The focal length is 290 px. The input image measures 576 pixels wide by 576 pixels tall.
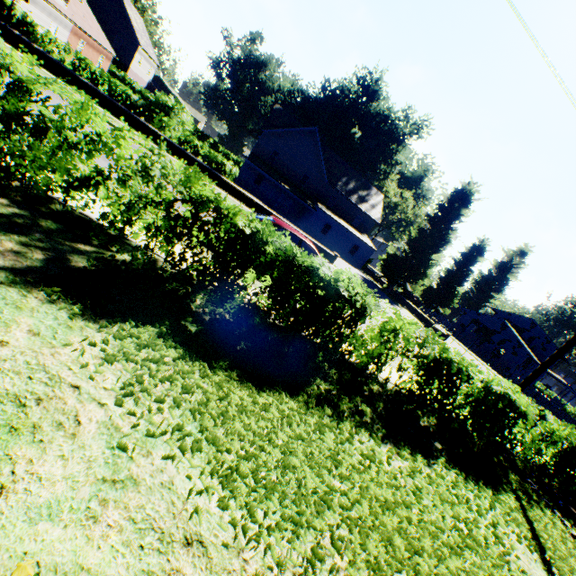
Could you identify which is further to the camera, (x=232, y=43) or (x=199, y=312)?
(x=232, y=43)

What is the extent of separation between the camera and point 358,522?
318 centimetres

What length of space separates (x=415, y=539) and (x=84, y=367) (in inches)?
168

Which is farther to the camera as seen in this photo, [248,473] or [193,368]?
[193,368]

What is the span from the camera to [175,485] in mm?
2385

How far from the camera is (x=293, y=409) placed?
4156mm

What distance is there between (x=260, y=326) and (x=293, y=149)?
3743cm

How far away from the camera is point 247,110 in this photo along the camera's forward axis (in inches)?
3002

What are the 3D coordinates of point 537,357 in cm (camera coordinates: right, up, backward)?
(4146, -1158, -4781)

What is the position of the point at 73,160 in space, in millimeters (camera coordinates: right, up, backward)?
(-2866, 1701, -3846)

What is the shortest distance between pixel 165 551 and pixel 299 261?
378 cm

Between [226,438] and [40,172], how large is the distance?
4134 millimetres

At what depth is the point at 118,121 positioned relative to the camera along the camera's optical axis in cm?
1638

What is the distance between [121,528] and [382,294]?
30.6 meters

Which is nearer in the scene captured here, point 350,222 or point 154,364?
point 154,364

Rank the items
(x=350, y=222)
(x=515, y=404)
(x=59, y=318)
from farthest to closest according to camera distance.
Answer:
(x=350, y=222), (x=515, y=404), (x=59, y=318)

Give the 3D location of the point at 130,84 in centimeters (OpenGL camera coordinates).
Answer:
(-2263, 2937, -4150)

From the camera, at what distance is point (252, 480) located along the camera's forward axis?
9.10 feet

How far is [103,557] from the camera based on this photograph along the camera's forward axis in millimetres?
1789

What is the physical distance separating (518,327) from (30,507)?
65.1m

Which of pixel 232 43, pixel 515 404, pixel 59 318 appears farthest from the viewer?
pixel 232 43

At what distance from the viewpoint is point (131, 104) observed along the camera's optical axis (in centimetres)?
1758

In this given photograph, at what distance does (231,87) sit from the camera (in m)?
72.7
